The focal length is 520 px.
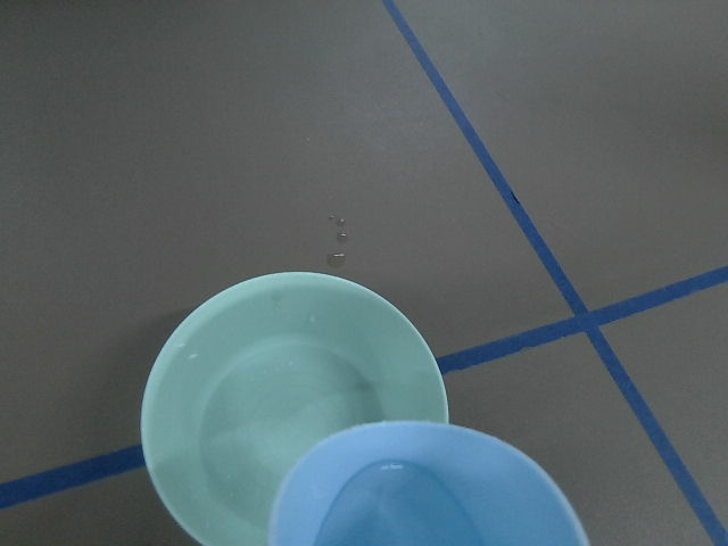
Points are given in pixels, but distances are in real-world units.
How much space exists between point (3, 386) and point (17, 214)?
9.9cm

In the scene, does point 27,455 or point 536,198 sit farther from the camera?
point 536,198

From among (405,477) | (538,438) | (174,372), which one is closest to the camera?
(405,477)

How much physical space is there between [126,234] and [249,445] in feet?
0.448

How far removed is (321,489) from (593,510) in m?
0.150

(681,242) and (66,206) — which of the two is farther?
(681,242)

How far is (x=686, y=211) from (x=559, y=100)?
127 millimetres

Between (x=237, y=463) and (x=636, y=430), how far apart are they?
0.671 ft

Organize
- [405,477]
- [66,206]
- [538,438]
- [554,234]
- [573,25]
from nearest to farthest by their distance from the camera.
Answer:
[405,477], [538,438], [66,206], [554,234], [573,25]

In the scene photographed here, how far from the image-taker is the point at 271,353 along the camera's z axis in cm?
25.5

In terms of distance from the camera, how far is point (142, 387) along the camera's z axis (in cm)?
24.6

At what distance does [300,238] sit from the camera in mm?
307

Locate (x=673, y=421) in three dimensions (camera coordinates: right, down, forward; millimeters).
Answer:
(167, 81, 283)

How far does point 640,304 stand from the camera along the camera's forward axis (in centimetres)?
32.1

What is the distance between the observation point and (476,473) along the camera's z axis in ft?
0.584

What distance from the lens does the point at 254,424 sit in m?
0.240

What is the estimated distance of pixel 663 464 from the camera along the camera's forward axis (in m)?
0.269

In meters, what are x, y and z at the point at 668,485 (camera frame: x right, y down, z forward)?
(0.153, 0.108, 0.264)

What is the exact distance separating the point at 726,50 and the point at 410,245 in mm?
421

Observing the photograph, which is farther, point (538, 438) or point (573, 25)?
point (573, 25)

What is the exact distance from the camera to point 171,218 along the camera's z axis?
0.980 ft

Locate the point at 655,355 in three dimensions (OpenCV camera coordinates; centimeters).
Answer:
(16.9, 4.9, 30.3)

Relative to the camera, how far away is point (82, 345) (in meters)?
0.252
